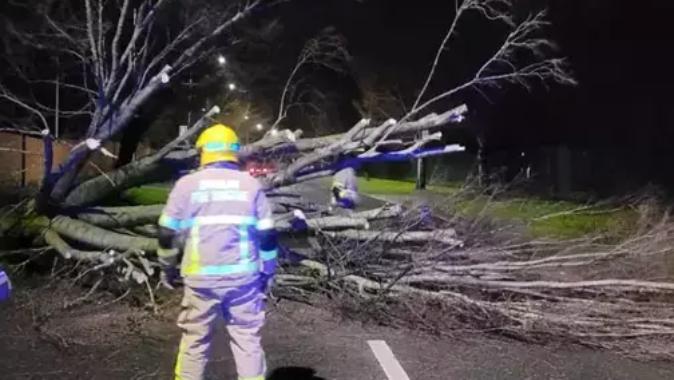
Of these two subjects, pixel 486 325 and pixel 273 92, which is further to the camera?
pixel 273 92

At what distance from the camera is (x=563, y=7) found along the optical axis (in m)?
24.6

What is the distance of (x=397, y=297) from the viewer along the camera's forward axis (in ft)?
23.3

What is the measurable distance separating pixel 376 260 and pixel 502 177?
3283 millimetres

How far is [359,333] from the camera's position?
665 cm

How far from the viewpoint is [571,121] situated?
2883 cm

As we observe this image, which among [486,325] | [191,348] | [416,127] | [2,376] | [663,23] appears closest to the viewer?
[191,348]

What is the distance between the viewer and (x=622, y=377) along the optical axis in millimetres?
5428

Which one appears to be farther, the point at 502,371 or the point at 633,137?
the point at 633,137

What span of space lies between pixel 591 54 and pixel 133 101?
65.8 feet

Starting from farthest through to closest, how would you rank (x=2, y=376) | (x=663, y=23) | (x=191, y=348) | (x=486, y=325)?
(x=663, y=23) → (x=486, y=325) → (x=2, y=376) → (x=191, y=348)

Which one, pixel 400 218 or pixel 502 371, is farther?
pixel 400 218

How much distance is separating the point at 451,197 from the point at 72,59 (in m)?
11.1

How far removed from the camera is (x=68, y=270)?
26.0 ft

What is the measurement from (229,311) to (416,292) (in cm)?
289

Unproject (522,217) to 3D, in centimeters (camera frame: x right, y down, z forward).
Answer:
(216, 32, 872)

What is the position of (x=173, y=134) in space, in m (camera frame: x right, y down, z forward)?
(-7.15, -2.42, 33.87)

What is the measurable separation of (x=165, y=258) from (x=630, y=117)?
974 inches

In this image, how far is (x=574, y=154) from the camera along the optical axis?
94.5 ft

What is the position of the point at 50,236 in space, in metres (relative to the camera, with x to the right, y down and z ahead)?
(-3.07, 0.50, 8.35)

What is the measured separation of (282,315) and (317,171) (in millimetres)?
1766

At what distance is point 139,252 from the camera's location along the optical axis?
713cm

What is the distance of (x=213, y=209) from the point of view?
443 centimetres
